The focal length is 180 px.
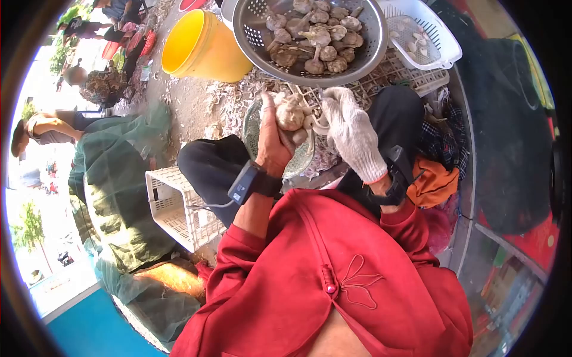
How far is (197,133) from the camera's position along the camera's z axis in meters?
1.06

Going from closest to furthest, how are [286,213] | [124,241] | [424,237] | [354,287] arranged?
1. [354,287]
2. [424,237]
3. [286,213]
4. [124,241]

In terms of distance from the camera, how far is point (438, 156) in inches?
20.09

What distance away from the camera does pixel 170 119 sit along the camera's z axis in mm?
1190

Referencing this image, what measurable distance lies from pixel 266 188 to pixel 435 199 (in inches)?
25.68

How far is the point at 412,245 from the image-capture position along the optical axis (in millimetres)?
243

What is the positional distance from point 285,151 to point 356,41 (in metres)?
0.35

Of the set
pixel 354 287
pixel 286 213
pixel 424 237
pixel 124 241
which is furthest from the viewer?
pixel 124 241

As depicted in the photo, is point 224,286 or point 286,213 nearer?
point 224,286

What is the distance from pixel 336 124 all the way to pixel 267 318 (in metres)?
0.26

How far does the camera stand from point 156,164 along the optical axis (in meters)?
1.41

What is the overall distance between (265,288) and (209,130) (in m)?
0.93

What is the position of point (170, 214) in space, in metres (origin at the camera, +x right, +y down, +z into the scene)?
(-0.845, 0.239, 1.129)

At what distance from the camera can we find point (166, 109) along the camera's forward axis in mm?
1100

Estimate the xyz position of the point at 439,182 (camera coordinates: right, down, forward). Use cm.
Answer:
(53.6, 0.2, 47.4)

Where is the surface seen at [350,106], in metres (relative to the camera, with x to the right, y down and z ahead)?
(0.091, -0.107, 0.233)

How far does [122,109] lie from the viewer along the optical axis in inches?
59.41

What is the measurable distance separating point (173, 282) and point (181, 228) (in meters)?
0.57

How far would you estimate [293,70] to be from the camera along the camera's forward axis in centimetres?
41.4

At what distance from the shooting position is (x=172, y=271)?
1.20 m

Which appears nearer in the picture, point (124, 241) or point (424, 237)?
point (424, 237)

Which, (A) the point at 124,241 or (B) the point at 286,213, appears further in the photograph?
(A) the point at 124,241

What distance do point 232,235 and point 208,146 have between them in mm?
264
